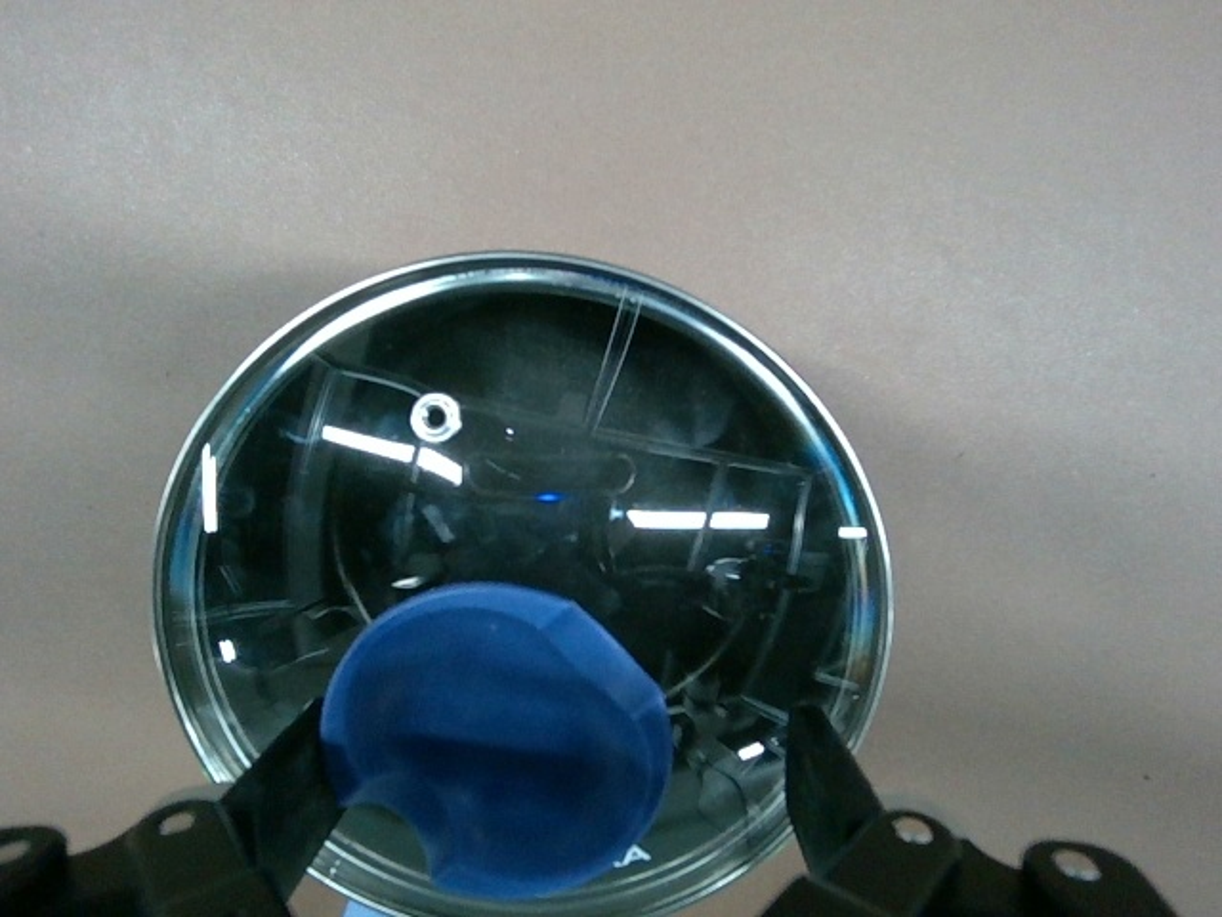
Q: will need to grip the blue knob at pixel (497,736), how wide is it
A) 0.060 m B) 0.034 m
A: A) 0.060 m
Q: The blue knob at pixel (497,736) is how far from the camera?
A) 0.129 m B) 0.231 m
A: A) 0.129 m
